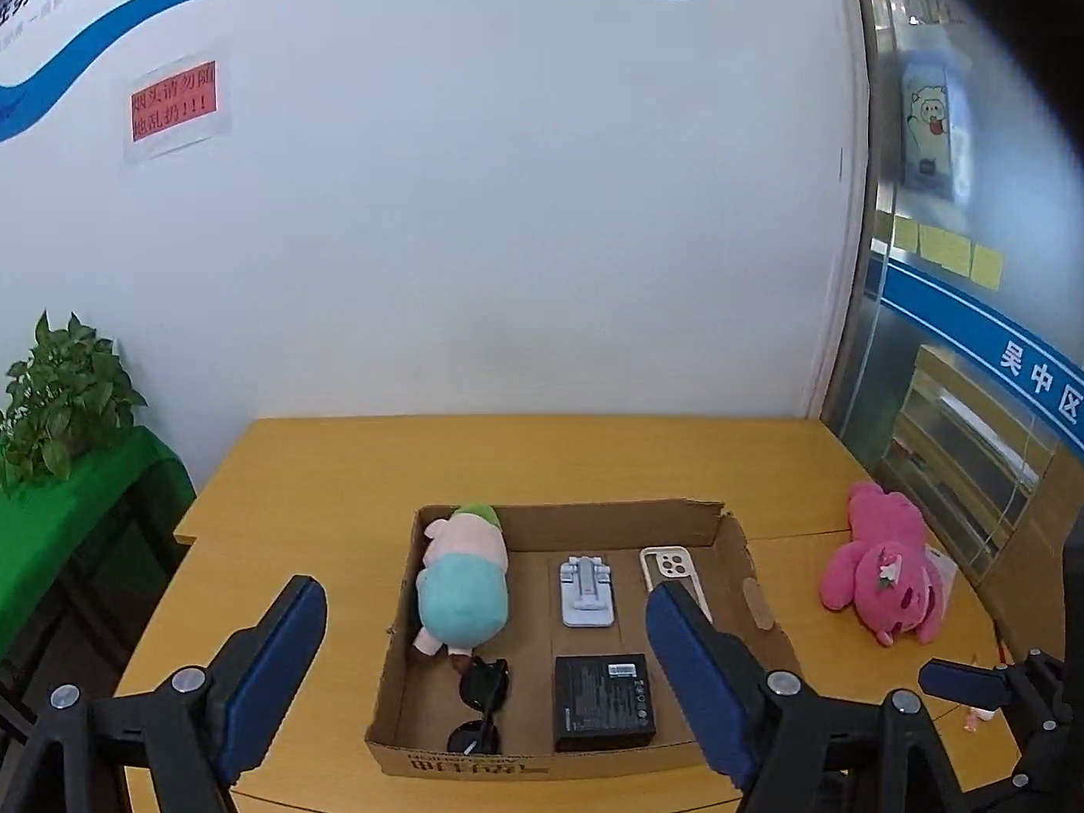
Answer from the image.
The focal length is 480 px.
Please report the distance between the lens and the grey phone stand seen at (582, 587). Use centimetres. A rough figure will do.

59

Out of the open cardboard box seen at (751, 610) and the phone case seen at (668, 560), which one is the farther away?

phone case

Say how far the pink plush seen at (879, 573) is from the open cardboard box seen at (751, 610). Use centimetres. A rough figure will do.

21

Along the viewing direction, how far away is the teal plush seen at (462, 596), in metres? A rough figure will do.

0.49

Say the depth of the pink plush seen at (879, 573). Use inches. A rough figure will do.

18

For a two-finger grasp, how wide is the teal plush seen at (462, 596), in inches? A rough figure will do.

4

